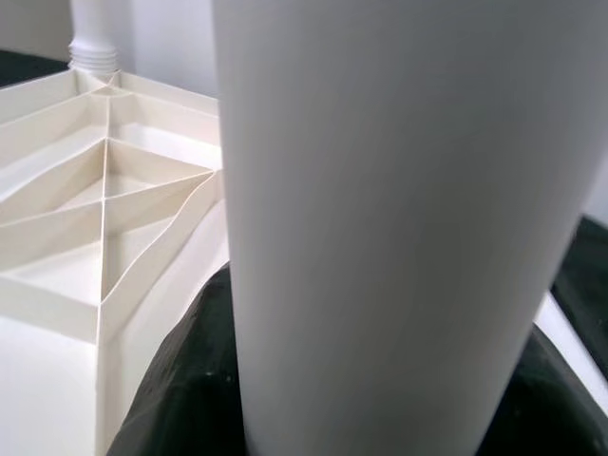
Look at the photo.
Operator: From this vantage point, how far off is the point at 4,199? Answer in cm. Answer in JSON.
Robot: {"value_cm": 25.7}
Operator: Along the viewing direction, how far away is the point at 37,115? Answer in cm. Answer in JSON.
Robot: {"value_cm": 36.4}
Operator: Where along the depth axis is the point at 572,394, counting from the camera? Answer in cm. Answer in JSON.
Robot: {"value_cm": 6.1}
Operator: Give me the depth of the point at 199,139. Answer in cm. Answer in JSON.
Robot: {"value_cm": 43.5}
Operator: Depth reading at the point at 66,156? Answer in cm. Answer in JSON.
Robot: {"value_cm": 33.3}
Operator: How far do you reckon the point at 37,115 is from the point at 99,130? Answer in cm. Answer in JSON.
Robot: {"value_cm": 5.3}
